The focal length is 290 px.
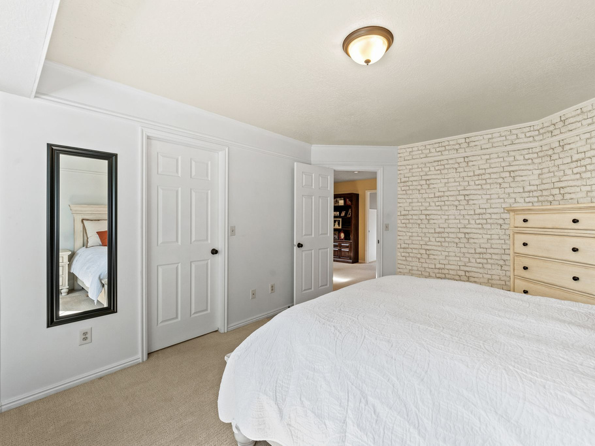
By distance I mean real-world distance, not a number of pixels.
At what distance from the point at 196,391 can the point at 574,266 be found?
2.98 m

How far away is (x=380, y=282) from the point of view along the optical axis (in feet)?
7.09

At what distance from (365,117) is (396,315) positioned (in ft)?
7.86

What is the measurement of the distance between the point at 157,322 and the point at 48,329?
84 centimetres

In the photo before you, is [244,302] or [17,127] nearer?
[17,127]

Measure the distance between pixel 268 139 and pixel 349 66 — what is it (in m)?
1.73

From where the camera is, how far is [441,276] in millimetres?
3984

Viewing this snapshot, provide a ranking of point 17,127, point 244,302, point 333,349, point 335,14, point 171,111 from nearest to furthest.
point 333,349
point 335,14
point 17,127
point 171,111
point 244,302

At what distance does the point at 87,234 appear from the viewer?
2.30 m

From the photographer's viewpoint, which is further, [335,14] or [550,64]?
[550,64]

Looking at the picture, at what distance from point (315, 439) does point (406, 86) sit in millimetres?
2509

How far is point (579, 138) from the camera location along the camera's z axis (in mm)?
2816

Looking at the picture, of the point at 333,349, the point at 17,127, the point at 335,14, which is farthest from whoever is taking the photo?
the point at 17,127

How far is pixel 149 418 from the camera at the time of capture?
188 centimetres

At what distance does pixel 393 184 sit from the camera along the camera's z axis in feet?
14.4

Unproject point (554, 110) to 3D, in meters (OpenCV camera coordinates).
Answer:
(2.70, -1.18, 2.96)

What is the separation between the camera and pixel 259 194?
142 inches

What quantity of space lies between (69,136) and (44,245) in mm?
813

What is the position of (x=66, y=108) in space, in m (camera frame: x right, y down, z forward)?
(-1.70, -0.85, 2.22)

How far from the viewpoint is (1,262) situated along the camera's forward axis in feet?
6.46

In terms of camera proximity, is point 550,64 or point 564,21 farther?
point 550,64

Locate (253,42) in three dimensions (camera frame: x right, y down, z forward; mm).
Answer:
(-278, -1145, 1852)

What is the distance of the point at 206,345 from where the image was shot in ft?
9.54
